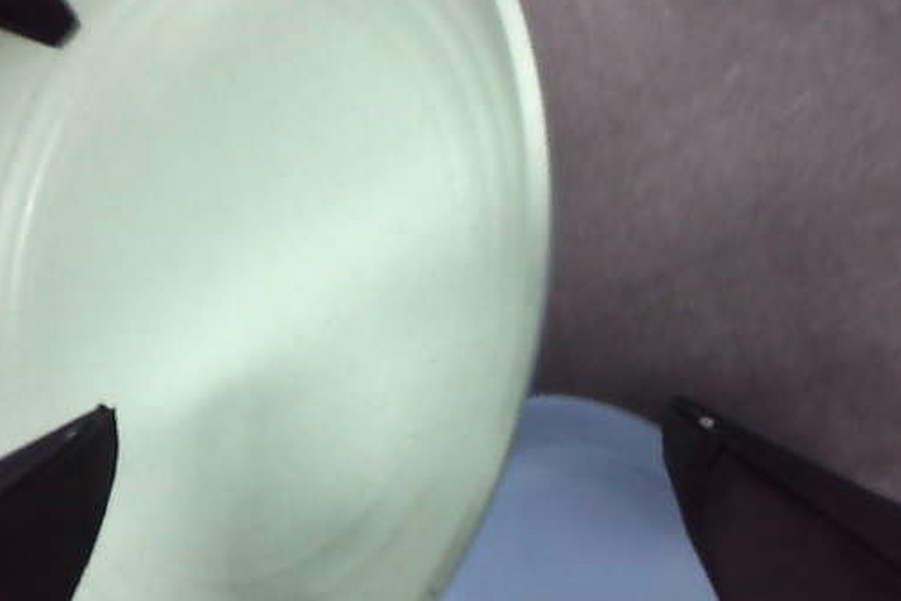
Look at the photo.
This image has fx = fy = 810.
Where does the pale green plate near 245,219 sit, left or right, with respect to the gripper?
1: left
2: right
1
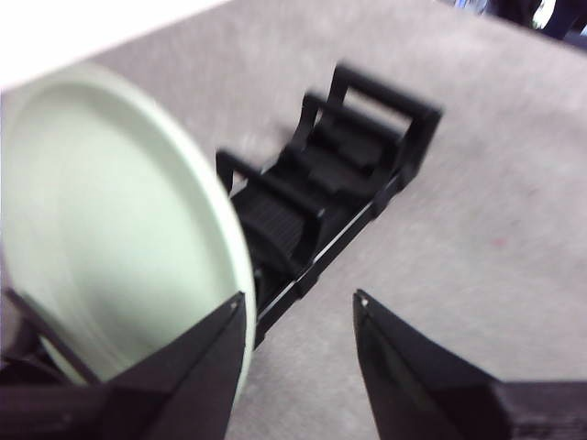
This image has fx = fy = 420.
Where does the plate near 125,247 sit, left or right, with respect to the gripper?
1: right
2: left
2
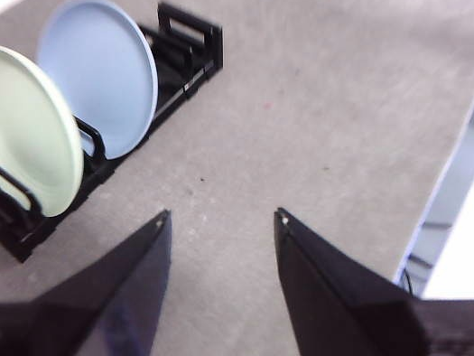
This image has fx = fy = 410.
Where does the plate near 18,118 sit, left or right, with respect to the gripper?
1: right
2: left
2
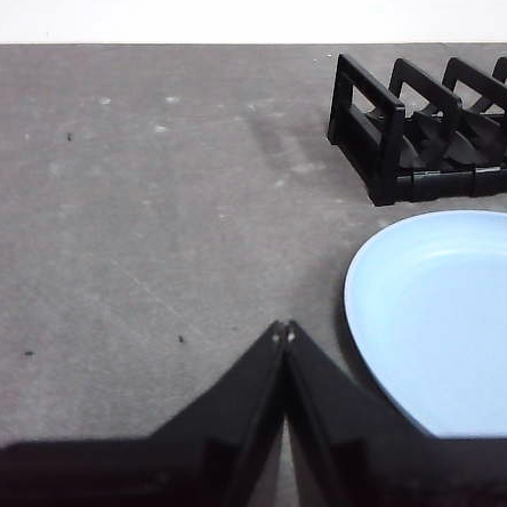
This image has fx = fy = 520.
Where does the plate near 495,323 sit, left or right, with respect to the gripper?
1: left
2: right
2
